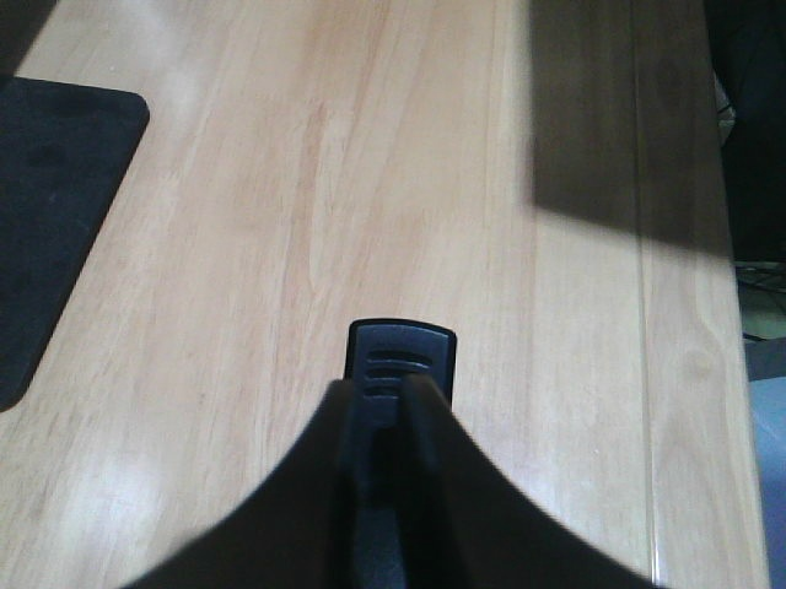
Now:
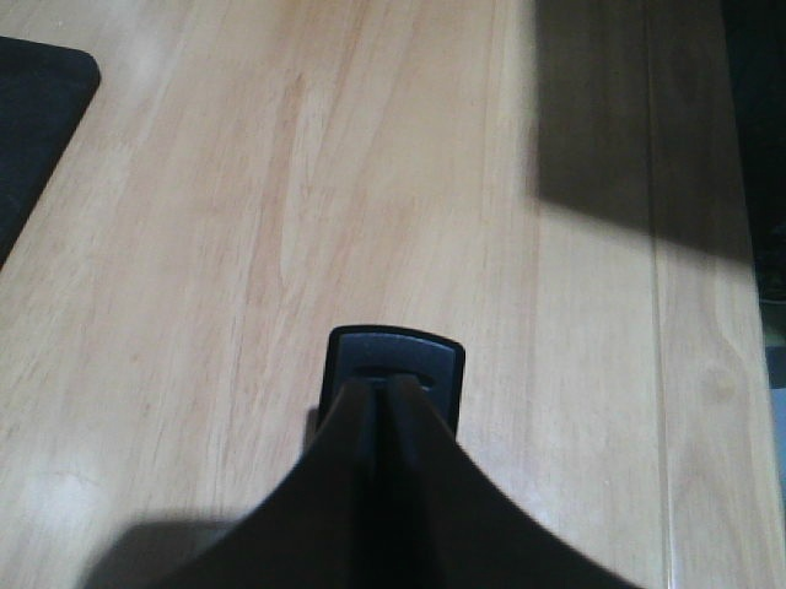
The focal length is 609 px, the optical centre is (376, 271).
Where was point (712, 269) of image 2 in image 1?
[693, 263]
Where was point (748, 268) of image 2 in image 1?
[727, 261]
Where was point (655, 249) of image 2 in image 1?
[641, 247]
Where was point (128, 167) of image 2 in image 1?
[177, 192]
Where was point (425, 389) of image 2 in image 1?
[426, 367]
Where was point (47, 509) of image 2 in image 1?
[124, 482]
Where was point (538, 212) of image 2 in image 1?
[535, 218]
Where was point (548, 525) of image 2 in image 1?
[546, 489]
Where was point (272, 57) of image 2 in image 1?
[296, 89]
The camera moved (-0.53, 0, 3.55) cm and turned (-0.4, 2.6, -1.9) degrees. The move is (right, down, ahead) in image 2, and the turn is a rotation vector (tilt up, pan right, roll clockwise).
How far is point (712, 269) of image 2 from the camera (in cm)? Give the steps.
In image 1: (693, 263)
Lens distortion: small
Corrected for the turn = (693, 263) rotated by (0.4, -2.6, 1.9) degrees = (659, 269)
Disparity in x = 659 − 712 = -53 px
Pixels from centre = 659 − 376 = 283 px
Depth = (focal length × move right − pixels from centre × move ahead) / disparity = (609 × (-0.53) − 283 × 3.55) / (-53) = (-322.77 − 1004.65) / (-53) = -1327.42 / (-53) = 25.0 cm
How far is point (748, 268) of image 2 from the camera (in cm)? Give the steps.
In image 1: (727, 261)
Lens distortion: small
Corrected for the turn = (727, 261) rotated by (0.4, -2.6, 1.9) degrees = (691, 268)
Disparity in x = 691 − 748 = -57 px
Pixels from centre = 691 − 376 = 315 px
Depth = (focal length × move right − pixels from centre × move ahead) / disparity = (609 × (-0.53) − 315 × 3.55) / (-57) = (-322.77 − 1118.25) / (-57) = -1441.02 / (-57) = 25.3 cm
